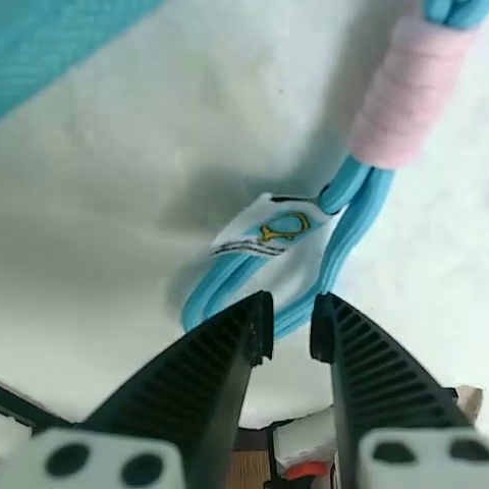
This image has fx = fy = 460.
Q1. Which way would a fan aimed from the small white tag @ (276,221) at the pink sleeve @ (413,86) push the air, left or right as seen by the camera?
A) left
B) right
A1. B)

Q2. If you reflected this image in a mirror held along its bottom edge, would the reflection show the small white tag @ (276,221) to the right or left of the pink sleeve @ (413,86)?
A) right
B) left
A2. B)

